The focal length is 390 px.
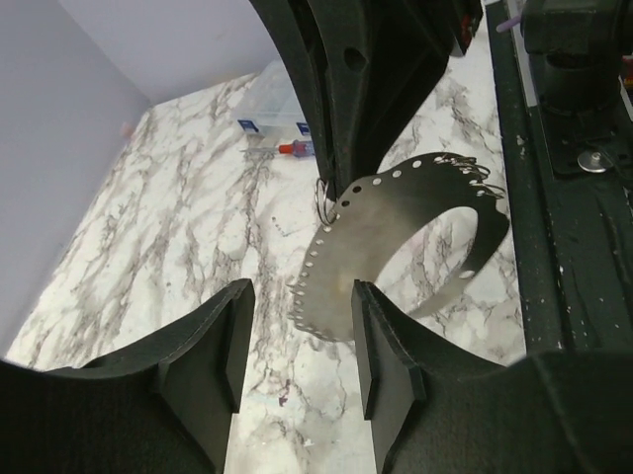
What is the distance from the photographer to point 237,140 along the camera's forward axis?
2.088ft

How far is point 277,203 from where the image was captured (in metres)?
0.51

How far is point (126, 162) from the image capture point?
2.509ft

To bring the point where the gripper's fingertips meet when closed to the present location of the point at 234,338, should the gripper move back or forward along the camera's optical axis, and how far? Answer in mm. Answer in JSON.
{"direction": "back", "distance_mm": 26}

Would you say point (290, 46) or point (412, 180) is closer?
point (290, 46)

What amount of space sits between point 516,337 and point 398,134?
21.6 centimetres

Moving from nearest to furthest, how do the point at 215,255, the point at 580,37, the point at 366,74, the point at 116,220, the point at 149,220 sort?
the point at 366,74 < the point at 580,37 < the point at 215,255 < the point at 149,220 < the point at 116,220

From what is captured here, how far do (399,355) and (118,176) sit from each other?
0.80m

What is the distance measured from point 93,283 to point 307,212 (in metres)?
0.36

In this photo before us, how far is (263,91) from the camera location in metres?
0.61

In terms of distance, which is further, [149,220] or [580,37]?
[149,220]

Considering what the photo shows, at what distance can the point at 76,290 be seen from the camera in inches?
23.44

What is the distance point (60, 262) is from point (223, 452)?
69.3cm

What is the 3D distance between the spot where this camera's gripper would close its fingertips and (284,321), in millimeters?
269

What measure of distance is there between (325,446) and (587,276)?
0.26 m

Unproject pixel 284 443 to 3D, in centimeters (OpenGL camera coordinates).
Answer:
(-3.1, -17.7, -33.8)

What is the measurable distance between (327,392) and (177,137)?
1.893ft

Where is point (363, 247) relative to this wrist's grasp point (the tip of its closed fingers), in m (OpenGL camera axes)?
(0.029, 0.016, -0.047)

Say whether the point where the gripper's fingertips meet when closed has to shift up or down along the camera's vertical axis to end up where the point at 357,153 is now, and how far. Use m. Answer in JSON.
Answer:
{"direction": "up", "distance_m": 0.057}

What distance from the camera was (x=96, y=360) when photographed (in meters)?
0.08

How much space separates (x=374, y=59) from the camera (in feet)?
0.49

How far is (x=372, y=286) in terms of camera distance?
0.14 m

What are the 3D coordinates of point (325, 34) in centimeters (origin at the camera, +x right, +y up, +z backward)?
(0.2, 6.8, -12.5)

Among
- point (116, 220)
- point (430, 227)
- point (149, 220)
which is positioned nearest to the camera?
point (430, 227)

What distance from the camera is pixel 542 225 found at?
14.06 inches

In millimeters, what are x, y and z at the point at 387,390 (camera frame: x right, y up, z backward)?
(15, -34, -87)

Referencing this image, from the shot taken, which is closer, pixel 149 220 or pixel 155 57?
pixel 149 220
